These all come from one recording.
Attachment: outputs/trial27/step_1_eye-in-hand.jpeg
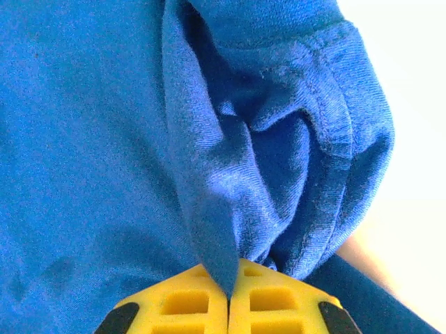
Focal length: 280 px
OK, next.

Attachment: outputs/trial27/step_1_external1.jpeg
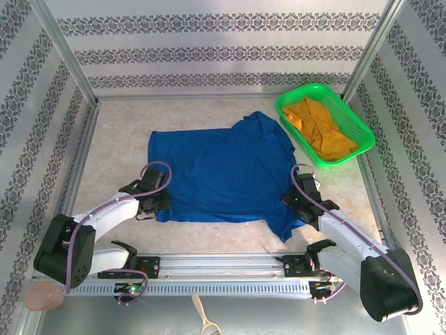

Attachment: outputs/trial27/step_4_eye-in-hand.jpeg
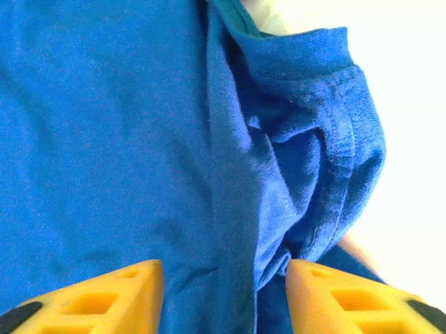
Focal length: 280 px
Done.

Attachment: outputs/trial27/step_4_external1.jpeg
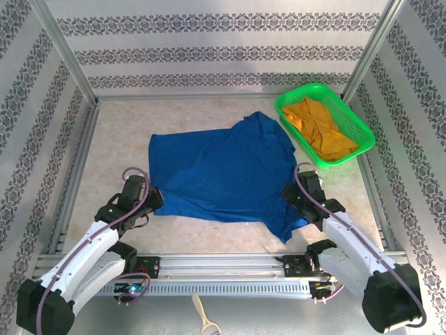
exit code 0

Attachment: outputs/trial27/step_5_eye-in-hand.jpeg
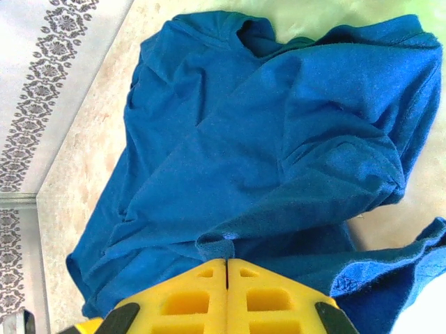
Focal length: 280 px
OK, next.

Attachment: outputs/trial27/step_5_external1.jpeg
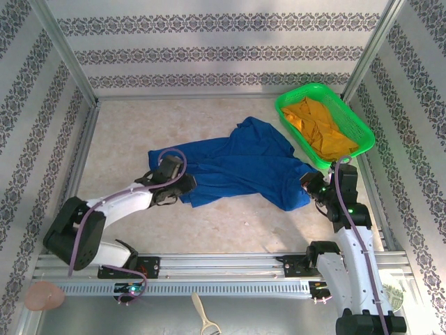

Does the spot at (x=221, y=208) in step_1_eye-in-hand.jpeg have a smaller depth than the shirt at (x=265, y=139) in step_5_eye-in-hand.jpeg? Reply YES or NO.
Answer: YES
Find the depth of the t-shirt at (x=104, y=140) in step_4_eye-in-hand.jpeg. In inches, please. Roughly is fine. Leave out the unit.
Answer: 7
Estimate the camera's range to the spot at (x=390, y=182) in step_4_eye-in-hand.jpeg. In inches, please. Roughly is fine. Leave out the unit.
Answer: 5
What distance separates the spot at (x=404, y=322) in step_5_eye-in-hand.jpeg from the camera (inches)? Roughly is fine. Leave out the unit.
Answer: 7
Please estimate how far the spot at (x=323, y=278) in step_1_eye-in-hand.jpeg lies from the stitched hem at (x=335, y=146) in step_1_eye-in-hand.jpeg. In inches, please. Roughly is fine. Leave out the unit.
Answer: 2
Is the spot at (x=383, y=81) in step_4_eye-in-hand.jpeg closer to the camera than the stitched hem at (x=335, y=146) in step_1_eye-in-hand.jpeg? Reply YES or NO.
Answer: NO
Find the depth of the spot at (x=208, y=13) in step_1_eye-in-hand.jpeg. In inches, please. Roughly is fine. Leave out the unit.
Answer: 4
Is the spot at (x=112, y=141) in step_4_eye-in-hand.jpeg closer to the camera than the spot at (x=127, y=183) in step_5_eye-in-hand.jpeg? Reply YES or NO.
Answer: YES
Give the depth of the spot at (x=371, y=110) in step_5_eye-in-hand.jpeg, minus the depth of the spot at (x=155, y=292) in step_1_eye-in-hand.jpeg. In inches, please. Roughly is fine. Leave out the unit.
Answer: 4
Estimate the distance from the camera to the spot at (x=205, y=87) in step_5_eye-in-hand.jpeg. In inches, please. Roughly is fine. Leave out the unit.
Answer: 13
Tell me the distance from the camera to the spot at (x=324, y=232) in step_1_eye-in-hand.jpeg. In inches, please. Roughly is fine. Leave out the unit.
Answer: 4
